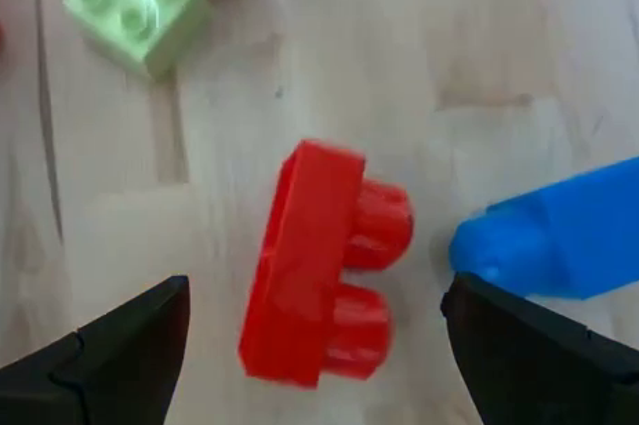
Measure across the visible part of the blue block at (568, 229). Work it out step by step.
Physical size ≈ 3.1 cm
Edges: (552, 183), (591, 295)
Size in the image = √((591 − 552)² + (295 − 183)²) = 119 px
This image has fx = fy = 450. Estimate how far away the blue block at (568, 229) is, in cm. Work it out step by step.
Depth = focal length × physical size / size in the image = 450 × 3.1 / 119 = 11.7 cm
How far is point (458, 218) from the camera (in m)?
0.150
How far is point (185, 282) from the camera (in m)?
0.105
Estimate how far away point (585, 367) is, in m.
0.063
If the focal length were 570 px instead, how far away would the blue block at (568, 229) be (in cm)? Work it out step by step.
Depth = focal length × physical size / size in the image = 570 × 3.1 / 119 = 14.8 cm
